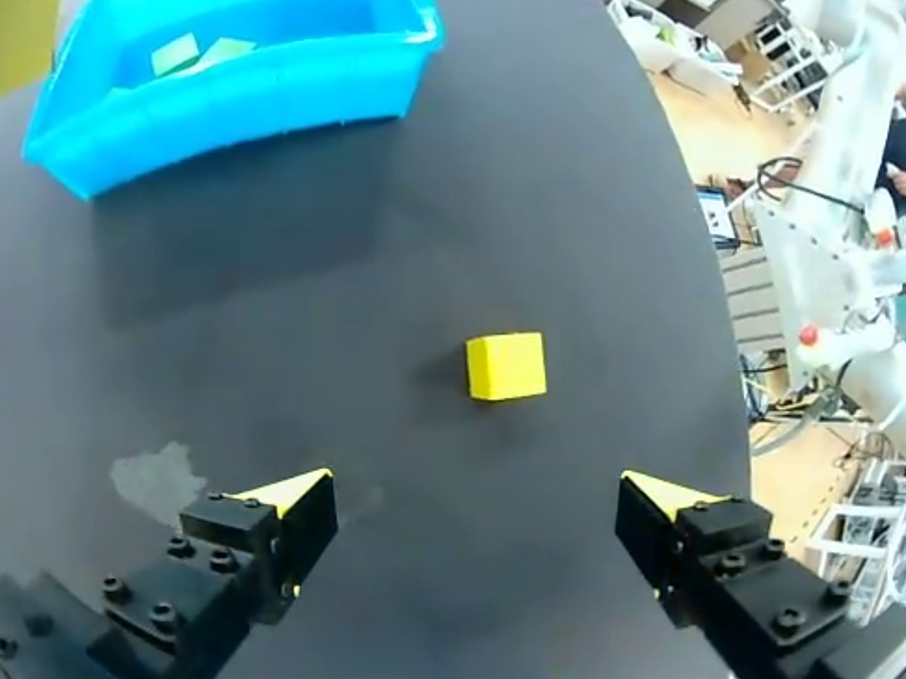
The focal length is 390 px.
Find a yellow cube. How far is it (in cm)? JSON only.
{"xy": [505, 363], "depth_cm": 18.4}
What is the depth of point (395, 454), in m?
0.19
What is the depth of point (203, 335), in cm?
16.5
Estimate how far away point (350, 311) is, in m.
0.19
